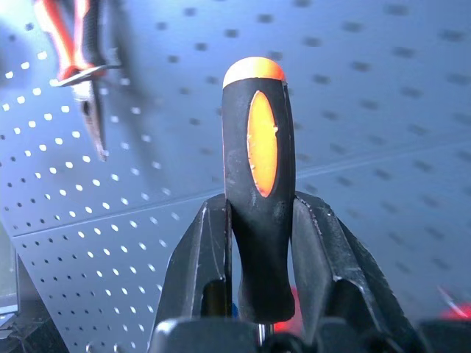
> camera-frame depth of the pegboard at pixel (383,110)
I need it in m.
0.20
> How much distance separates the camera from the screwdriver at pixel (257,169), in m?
0.09
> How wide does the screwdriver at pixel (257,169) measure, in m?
0.02
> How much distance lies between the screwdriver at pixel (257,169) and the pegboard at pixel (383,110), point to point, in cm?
15
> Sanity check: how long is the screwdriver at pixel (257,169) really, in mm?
89
